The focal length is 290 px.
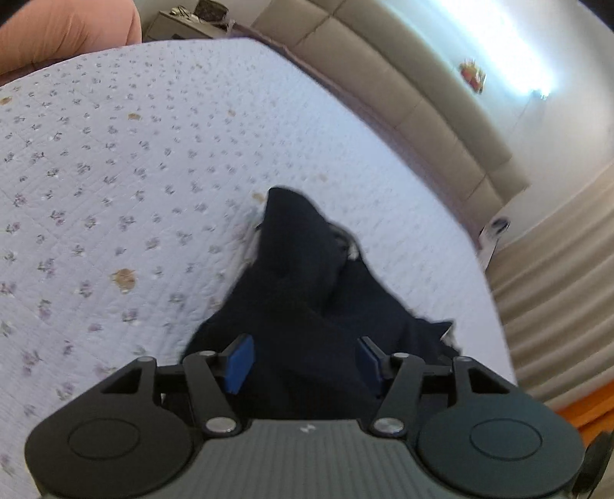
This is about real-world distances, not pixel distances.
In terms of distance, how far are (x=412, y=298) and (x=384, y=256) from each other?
106 millimetres

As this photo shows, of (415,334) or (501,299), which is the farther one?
(501,299)

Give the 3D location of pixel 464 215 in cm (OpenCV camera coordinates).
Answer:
(102.1, -35.1, 163.7)

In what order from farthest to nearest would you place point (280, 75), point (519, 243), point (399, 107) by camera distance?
point (519, 243)
point (399, 107)
point (280, 75)

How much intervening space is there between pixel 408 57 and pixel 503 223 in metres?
1.440

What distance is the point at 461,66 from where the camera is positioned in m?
1.186

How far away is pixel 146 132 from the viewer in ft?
0.988

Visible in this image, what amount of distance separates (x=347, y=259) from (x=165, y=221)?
0.226m

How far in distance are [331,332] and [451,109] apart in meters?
1.631

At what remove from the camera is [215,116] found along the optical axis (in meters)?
0.424

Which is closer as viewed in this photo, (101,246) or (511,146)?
(101,246)

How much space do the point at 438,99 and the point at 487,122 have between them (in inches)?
14.34

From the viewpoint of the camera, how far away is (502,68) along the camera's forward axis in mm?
1126

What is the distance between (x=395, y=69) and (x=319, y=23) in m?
0.471

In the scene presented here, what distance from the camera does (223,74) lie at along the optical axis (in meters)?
0.549

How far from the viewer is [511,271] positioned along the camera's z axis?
1735 mm

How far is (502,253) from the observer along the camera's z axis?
1.914 meters

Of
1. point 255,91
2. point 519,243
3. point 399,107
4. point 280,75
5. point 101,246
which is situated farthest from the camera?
point 519,243

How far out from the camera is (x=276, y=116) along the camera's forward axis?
1.931ft

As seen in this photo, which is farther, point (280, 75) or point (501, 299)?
point (501, 299)

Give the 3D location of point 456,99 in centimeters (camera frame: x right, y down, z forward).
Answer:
(84.6, -96.2, 125.0)

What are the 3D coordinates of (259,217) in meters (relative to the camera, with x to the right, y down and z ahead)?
(-0.061, -0.068, 0.369)

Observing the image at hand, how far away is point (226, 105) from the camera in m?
0.470
